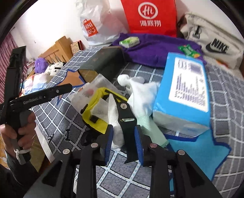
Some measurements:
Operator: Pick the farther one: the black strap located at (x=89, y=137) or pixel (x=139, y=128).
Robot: the black strap located at (x=89, y=137)
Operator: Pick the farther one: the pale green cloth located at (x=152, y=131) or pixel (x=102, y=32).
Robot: pixel (x=102, y=32)
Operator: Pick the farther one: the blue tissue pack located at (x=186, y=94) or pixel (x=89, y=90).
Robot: pixel (x=89, y=90)
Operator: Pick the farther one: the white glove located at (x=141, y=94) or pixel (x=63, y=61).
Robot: pixel (x=63, y=61)
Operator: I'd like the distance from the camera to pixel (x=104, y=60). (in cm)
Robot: Maybe 20.2 centimetres.
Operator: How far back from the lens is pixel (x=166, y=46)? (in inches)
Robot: 11.6 inches from the camera.
